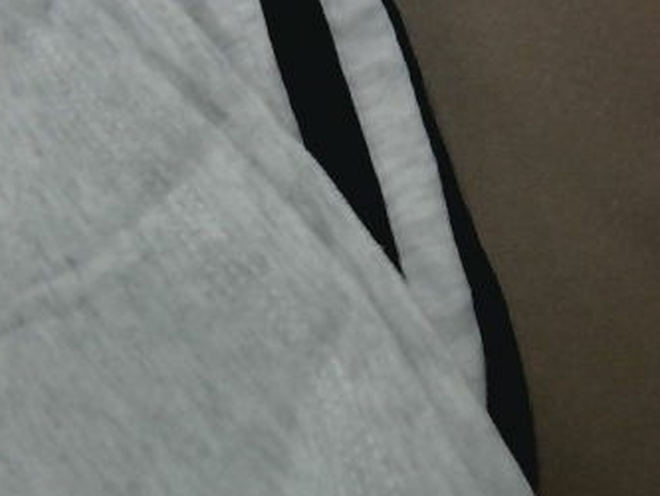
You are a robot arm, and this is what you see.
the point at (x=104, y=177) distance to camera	177 millimetres
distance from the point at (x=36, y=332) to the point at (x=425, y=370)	75 millimetres
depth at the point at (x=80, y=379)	173 millimetres
